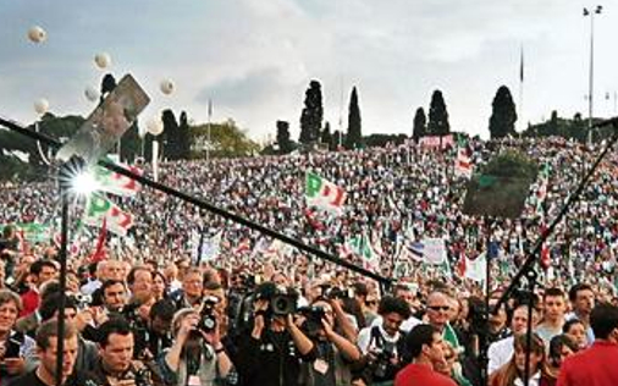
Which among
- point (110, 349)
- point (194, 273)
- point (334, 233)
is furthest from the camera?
point (334, 233)

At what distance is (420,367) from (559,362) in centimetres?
114

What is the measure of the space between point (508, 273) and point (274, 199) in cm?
2401

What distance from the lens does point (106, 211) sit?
50.5 ft

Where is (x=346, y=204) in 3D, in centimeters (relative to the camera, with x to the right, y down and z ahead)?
(200, 62, 4299)

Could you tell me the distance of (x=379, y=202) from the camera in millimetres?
43493

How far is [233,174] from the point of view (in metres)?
61.1

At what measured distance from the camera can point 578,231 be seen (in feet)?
112

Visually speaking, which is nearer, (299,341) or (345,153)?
(299,341)

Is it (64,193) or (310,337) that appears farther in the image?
(310,337)

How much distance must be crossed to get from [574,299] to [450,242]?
24.4 metres

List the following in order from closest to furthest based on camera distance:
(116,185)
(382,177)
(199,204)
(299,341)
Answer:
(199,204) → (299,341) → (116,185) → (382,177)

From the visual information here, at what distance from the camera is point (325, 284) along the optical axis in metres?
11.3

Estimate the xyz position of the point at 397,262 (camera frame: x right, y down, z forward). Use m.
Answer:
(2.72, 2.12, 24.61)

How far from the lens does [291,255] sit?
25801mm

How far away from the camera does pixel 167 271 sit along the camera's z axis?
12.6 meters

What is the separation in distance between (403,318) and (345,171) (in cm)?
4391

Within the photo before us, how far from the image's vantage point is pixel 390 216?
40.1 m

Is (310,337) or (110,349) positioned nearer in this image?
(110,349)

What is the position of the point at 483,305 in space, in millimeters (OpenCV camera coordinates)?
(1503, 975, 6910)

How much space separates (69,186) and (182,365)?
268 centimetres

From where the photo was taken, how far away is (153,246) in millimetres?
34527

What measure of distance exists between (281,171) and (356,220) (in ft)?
55.2
